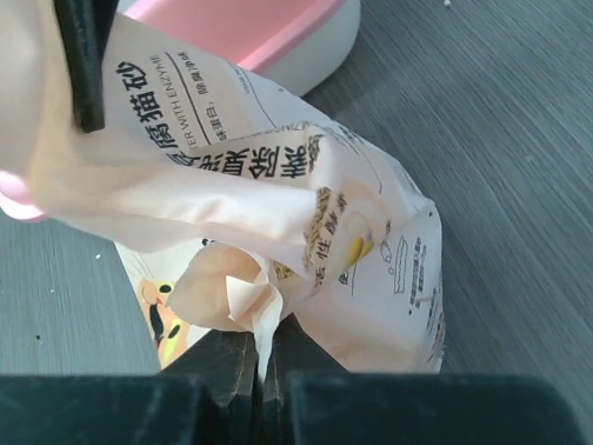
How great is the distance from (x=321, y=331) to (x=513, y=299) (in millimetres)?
175

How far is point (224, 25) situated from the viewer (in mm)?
288

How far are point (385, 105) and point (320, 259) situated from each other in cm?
24.7

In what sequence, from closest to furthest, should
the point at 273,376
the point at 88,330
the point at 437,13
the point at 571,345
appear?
the point at 273,376 → the point at 571,345 → the point at 437,13 → the point at 88,330

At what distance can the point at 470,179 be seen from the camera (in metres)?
0.305

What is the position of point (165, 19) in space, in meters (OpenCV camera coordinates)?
(-0.078, -0.121, 0.275)

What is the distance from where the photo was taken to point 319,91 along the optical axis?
38.1cm

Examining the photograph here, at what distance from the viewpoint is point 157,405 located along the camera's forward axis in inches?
1.27

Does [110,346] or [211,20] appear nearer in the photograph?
[211,20]

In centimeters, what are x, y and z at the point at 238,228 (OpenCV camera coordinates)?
(-1.5, 0.2, 11.8)

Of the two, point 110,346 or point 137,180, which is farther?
point 110,346

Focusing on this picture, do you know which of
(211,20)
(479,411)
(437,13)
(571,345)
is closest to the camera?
(479,411)

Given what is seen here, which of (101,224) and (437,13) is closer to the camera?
(101,224)

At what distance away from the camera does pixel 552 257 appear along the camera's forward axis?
0.884 ft

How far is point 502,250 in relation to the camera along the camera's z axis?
0.924 feet

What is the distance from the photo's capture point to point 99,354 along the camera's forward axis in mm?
379

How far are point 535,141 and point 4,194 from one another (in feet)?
1.295

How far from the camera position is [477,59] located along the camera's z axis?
13.12 inches

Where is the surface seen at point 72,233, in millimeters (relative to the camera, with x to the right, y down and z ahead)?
(-224, 11, 447)

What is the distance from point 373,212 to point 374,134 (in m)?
0.200

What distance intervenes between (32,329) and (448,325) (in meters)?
0.377

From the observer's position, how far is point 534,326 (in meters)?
0.260

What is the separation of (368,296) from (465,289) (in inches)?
5.89
